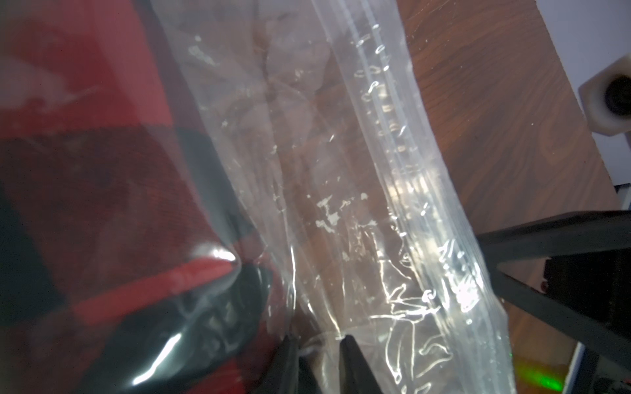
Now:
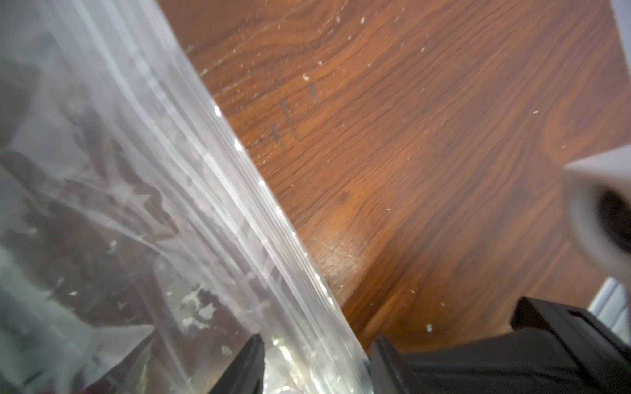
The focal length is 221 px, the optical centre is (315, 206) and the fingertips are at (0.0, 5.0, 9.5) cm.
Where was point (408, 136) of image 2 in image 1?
[458, 120]
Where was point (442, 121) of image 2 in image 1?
[477, 116]
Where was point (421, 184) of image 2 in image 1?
[469, 156]
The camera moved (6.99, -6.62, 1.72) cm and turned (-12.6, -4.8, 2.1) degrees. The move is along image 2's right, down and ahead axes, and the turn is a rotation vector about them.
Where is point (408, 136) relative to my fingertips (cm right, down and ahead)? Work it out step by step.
In image 1: (458, 120)
Lens distortion: small
Without the rotation = (458, 120) rotated by (12.6, 4.8, -2.1) degrees = (502, 42)
Shift in x = 502 - 408 = 94 px
Pixels from centre = 502 - 315 = 187 px
Depth = (focal length * move right - pixels from centre * move ahead) / shift = (221 * 6.99 - 187 * 1.72) / 94 = (1544.79 - 321.64) / 94 = 1223.15 / 94 = 13.0 cm
Right of the camera ~ 5.5 cm
Down from the camera ~ -3.9 cm
From the fingertips = (right, down, depth) - fingertips = (5.5, -3.9, 13.0) - (0.0, 5.0, 9.5) = (5.5, -8.9, 3.5) cm
Is that point where the fingertips would close? no
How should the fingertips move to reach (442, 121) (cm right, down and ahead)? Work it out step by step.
In image 1: (477, 116)
Lens distortion: small
Without the rotation = (477, 116) rotated by (12.6, 4.8, -2.1) degrees = (528, 35)
Shift in x = 528 - 442 = 86 px
Pixels from centre = 528 - 315 = 213 px
Depth = (focal length * move right - pixels from centre * move ahead) / shift = (221 * 6.99 - 213 * 1.72) / 86 = (1544.79 - 366.36) / 86 = 1178.43 / 86 = 13.7 cm
Right of the camera ~ 7.9 cm
Down from the camera ~ -4.9 cm
From the fingertips = (right, down, depth) - fingertips = (7.9, -4.9, 13.7) - (0.0, 5.0, 9.5) = (7.9, -9.9, 4.2) cm
Is that point where the fingertips would close? no
